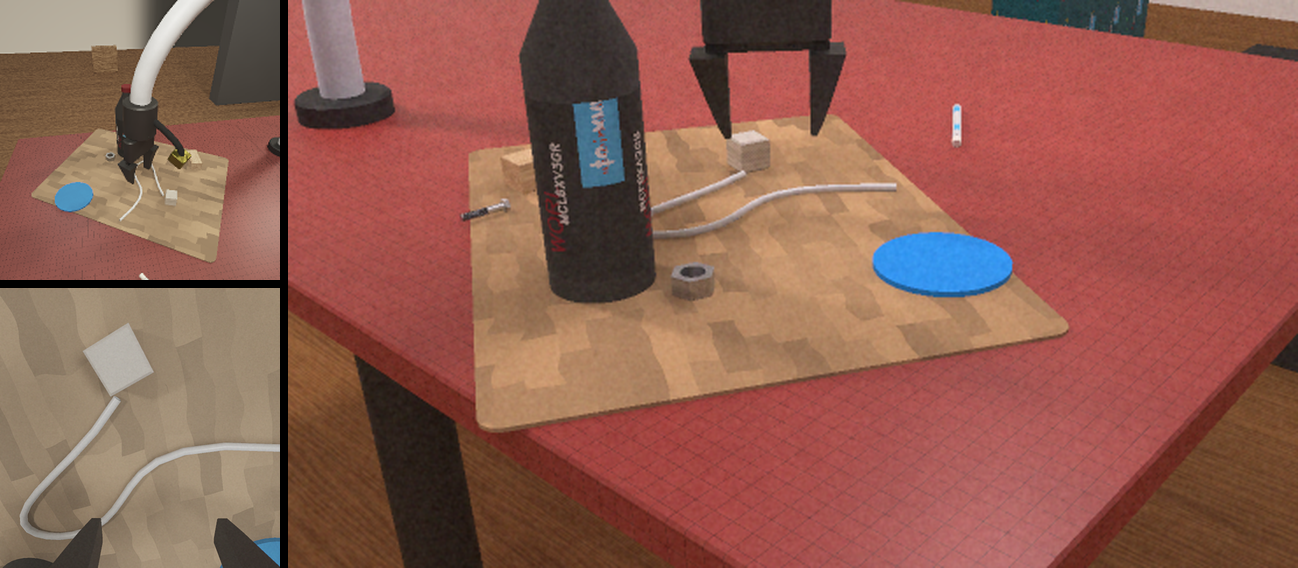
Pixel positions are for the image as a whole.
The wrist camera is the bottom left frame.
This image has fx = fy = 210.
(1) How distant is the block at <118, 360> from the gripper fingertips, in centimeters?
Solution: 9
